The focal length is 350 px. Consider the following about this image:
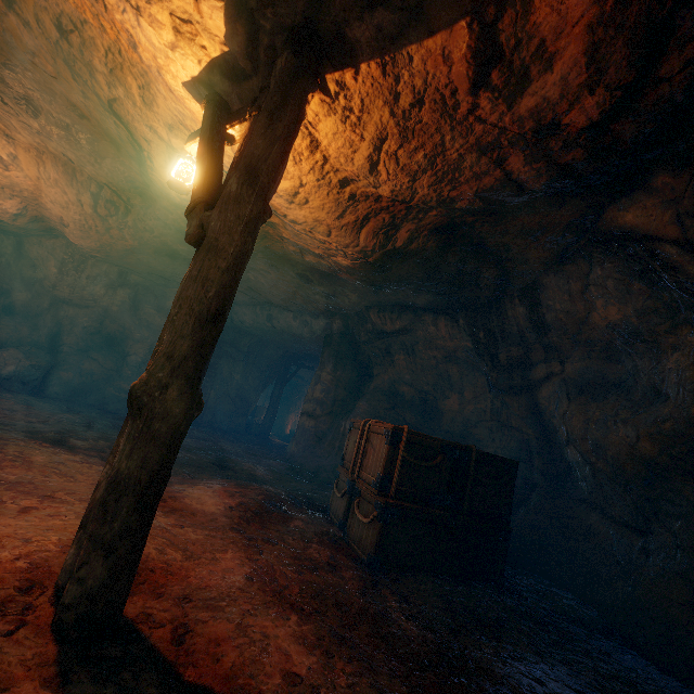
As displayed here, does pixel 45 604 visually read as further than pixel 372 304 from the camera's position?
No

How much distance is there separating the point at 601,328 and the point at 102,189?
10.6 meters

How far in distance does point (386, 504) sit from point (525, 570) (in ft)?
12.1

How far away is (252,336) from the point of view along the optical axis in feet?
51.6

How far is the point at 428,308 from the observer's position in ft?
30.7

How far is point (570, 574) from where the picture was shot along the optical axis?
5449 millimetres

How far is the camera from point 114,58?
4.40 metres

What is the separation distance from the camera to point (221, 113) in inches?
134

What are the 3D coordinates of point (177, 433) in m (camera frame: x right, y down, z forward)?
(-1.14, 0.58, 2.33)

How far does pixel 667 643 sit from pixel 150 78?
29.2 feet

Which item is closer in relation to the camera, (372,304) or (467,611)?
(467,611)

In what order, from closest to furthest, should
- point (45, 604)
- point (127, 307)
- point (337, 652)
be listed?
point (45, 604) < point (337, 652) < point (127, 307)

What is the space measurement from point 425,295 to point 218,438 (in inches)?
334

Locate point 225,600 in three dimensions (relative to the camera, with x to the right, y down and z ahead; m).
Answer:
(-0.96, 1.99, 2.73)

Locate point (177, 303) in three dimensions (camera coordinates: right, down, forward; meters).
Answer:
(-1.20, -0.31, 2.46)

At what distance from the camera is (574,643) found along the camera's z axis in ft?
12.2

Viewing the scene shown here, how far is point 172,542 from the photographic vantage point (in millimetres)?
3398

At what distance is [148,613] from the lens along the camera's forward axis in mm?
2346

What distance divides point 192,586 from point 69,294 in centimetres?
1225

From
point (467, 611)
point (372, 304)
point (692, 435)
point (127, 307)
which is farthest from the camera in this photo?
point (127, 307)

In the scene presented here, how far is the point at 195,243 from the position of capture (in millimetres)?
2709

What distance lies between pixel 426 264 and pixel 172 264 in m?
7.59

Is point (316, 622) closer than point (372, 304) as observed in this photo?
Yes
